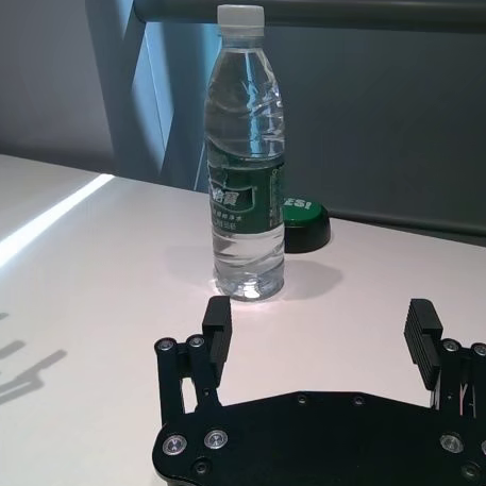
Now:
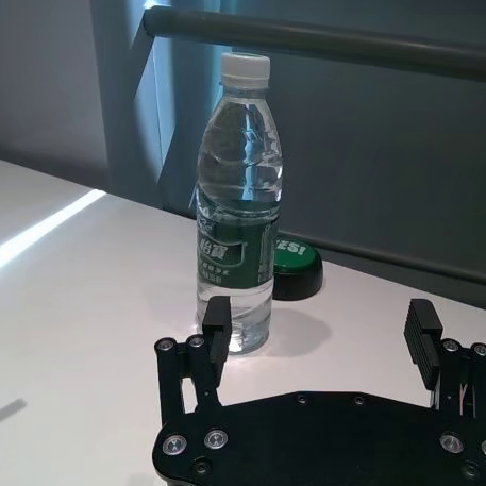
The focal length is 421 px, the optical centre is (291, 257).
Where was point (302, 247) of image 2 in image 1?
[308, 202]
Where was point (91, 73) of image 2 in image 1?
[89, 61]
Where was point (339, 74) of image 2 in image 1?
[330, 45]
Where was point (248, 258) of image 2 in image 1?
[258, 203]
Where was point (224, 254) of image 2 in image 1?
[236, 200]
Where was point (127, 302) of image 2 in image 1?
[147, 266]
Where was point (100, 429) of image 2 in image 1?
[136, 369]
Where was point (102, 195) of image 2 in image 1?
[111, 178]
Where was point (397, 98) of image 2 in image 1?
[389, 63]
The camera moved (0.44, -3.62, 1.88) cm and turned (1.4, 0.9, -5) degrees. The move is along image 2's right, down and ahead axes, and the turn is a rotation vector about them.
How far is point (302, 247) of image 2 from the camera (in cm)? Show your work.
Match in image 1: (308, 202)
Lens distortion: small
Corrected for the turn = (308, 202) rotated by (-1.4, -0.9, 5) degrees = (306, 214)
Parallax in y = 214 - 247 = -33 px
Pixels from centre = 214 - 257 = -43 px
Depth = (focal length * move down - pixels from centre * move ahead) / parallax = (421 * (-3.62) - (-43) * 1.88) / (-33) = (-1524.02 - (-80.84)) / (-33) = -1443.18 / (-33) = 43.7 cm
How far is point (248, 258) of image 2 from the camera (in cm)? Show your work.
Match in image 1: (258, 203)
Lens distortion: small
Corrected for the turn = (258, 203) rotated by (-1.4, -0.9, 5) degrees = (256, 210)
Parallax in y = 210 - 258 = -48 px
Pixels from centre = 210 - 257 = -47 px
Depth = (focal length * move down - pixels from centre * move ahead) / parallax = (421 * (-3.62) - (-47) * 1.88) / (-48) = (-1524.02 - (-88.36)) / (-48) = -1435.66 / (-48) = 29.9 cm
